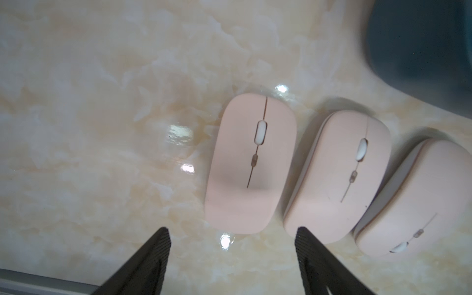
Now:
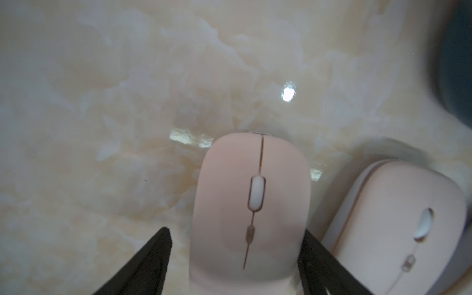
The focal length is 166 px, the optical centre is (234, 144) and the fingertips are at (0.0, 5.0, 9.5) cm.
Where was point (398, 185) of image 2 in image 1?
[344, 125]
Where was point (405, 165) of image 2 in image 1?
[349, 111]
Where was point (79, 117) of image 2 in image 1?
[120, 88]
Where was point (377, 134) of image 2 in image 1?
[333, 95]
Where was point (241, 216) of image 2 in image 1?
[249, 148]
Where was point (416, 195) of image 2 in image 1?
[355, 130]
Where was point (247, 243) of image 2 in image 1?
[252, 166]
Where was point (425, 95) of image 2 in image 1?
[363, 66]
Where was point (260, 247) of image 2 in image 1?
[261, 168]
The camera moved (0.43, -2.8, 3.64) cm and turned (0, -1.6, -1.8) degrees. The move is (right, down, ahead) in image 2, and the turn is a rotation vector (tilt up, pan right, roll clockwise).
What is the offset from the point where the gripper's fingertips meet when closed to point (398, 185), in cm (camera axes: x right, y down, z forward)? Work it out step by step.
Match in image 1: (344, 125)
Lens distortion: small
With the camera's turn undone = (344, 125) rotated by (0, 1.6, 1.8) degrees = (351, 128)
Disparity in y = 128 - 185 = -57 px
Pixels from centre = 128 - 144 = -16 px
Depth = (focal length · move down - pixels from centre · move ahead) / disparity = (166 · (-2.8) - (-16) · 3.64) / (-57) = (-464.8 - (-58.24)) / (-57) = -406.56 / (-57) = 7.1 cm
Right of the camera = (x - centre x) · depth / focal length = (398 - 234) · 7.1 / 166 = 7.0 cm
Down from the camera = (y - centre y) · depth / focal length = (185 - 144) · 7.1 / 166 = 1.8 cm
From the fingertips = (right, down, depth) - fingertips = (7.0, 1.8, 7.1) - (0.0, 5.0, 9.5) = (7.0, -3.2, -2.4) cm
If I closed now, would that point be between the fingertips? no
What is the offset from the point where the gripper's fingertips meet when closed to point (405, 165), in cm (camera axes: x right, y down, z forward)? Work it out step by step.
Match in image 1: (349, 111)
Lens distortion: small, but non-square pixels can throw off triangulation
Depth by eye ≈ 7.8 cm
Right of the camera = (x - centre x) · depth / focal length = (405 - 234) · 7.8 / 166 = 8.0 cm
Down from the camera = (y - centre y) · depth / focal length = (165 - 144) · 7.8 / 166 = 1.0 cm
From the fingertips = (right, down, depth) - fingertips = (8.0, 1.0, 7.8) - (0.0, 5.0, 9.5) = (8.0, -4.0, -1.7) cm
If I closed now, would that point be between the fingertips? no
